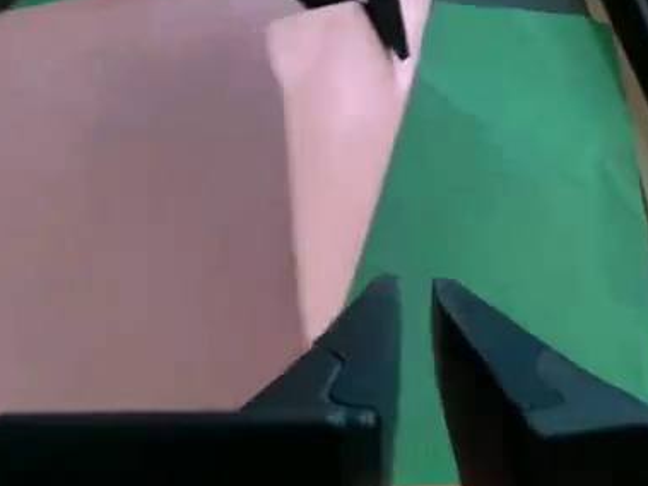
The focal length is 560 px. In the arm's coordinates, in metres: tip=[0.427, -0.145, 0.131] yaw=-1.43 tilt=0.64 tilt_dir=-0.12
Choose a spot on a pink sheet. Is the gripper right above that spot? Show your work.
Pink sheet: at (60, 271)
Spot straight below the gripper: (330, 329)
Offset right in the image ≈ -0.112 m
Offset up in the image ≈ 0.022 m
Image right, in the arm's axes = (cos(yaw), sin(yaw)) = (cos(-1.43), sin(-1.43)) = (0.140, -0.990)
Image up, in the arm's axes = (-sin(yaw), cos(yaw)) = (0.990, 0.140)
Move = offset right · image right + offset up · image up = -0.112 · (0.140, -0.990) + 0.022 · (0.990, 0.140) = (0.006, 0.114) m
New position = tip + move = (0.427, -0.145) + (0.006, 0.114) = (0.433, -0.031) m
Distance to move = √(0.006² + 0.114²) = 0.114 m
Lined up (within 0.02 m)? 0.114 ≥ 0.02, so no
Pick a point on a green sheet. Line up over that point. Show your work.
Green sheet: at (508, 214)
Spot straight below the gripper: (330, 329)
Offset right in the image ≈ 0.087 m
Offset up in the image ≈ 0.056 m
Image right, in the arm's axes = (cos(yaw), sin(yaw)) = (cos(-1.43), sin(-1.43)) = (0.140, -0.990)
Image up, in the arm's axes = (-sin(yaw), cos(yaw)) = (0.990, 0.140)
Move = offset right · image right + offset up · image up = 0.087 · (0.140, -0.990) + 0.056 · (0.990, 0.140) = (0.068, -0.078) m
New position = tip + move = (0.427, -0.145) + (0.068, -0.078) = (0.495, -0.223) m
Distance to move = √(0.068² + (-0.078)²) = 0.103 m
Already lined up (within 0.02 m)? 0.103 ≥ 0.02, so no
